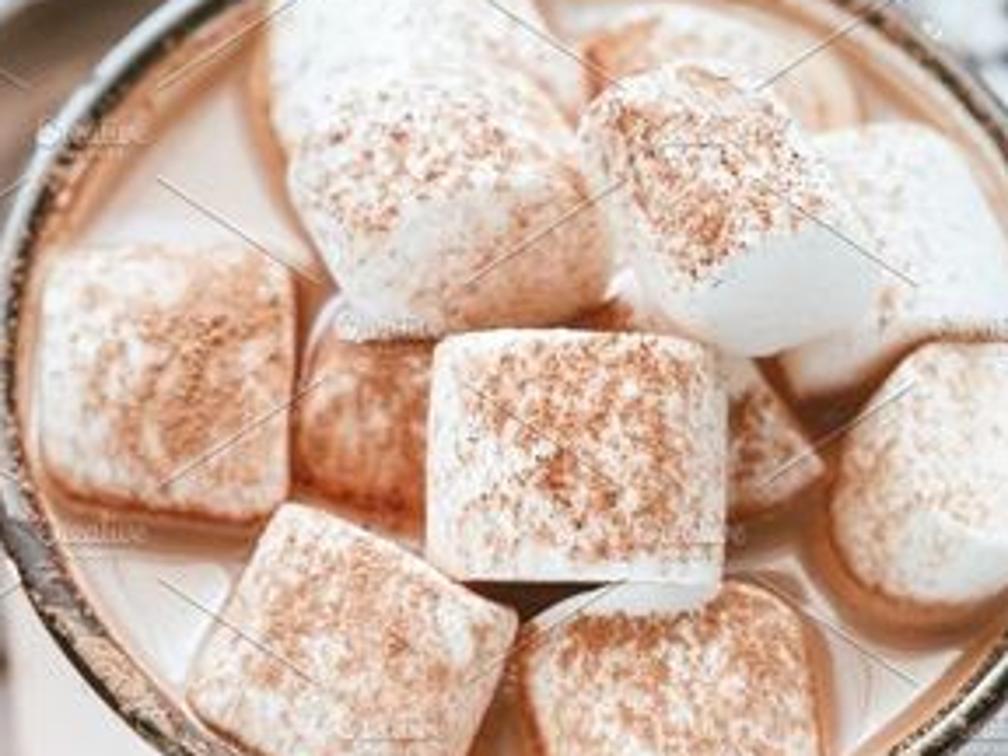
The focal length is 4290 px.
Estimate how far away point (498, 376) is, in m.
0.318
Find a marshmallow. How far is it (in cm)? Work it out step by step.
Location: (400, 26)
Edges: (257, 47), (537, 5)
Span in pixels = √((537 - 257)² + (47 - 5)²) = 283 px
Physical span ≈ 2.2 cm
Distance = focal length × physical span / span in pixels = 4290 × 2.2 / 283 = 33.3 cm
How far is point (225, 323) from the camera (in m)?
0.329
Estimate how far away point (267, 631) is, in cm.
31.9
